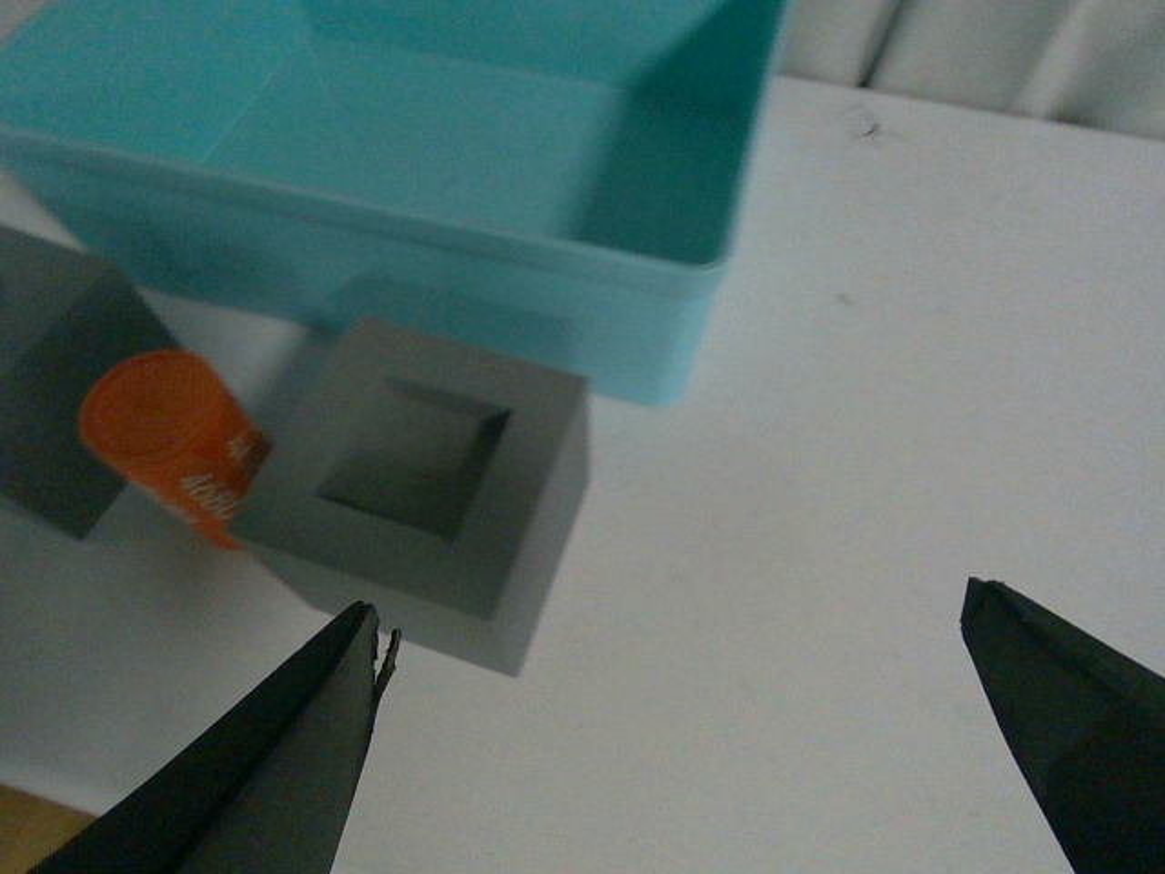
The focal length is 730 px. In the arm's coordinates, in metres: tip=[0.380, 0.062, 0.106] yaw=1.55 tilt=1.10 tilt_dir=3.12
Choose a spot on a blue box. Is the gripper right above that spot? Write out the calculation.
Blue box: pixel (503, 173)
Going straight down, the gripper lands at: (602, 798)
Offset right in the image ~ -0.056 m
Offset up in the image ~ 0.319 m
Image right, in the arm's axes = (cos(yaw), sin(yaw)) = (cos(1.55), sin(1.55)) = (0.021, 1.000)
Image up, in the arm's axes = (-sin(yaw), cos(yaw)) = (-1.000, 0.021)
Move = offset right * image right + offset up * image up = -0.056 * (0.021, 1.000) + 0.319 * (-1.000, 0.021) = (-0.320, -0.049) m
Goal = tip + move = (0.380, 0.062) + (-0.320, -0.049) = (0.060, 0.013) m
Distance to move = sqrt((-0.320)**2 + (-0.049)**2) = 0.324 m
Lined up (within 0.02 m)? 0.324 >= 0.02, so no
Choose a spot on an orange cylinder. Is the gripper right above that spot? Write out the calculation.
Orange cylinder: pixel (164, 419)
Going straight down, the gripper lands at: (602, 798)
Offset right in the image ~ -0.148 m
Offset up in the image ~ 0.101 m
Image right, in the arm's axes = (cos(yaw), sin(yaw)) = (cos(1.55), sin(1.55)) = (0.021, 1.000)
Image up, in the arm's axes = (-sin(yaw), cos(yaw)) = (-1.000, 0.021)
Move = offset right * image right + offset up * image up = -0.148 * (0.021, 1.000) + 0.101 * (-1.000, 0.021) = (-0.104, -0.146) m
Goal = tip + move = (0.380, 0.062) + (-0.104, -0.146) = (0.276, -0.084) m
Distance to move = sqrt((-0.104)**2 + (-0.146)**2) = 0.179 m
Lined up (within 0.02 m)? 0.179 >= 0.02, so no
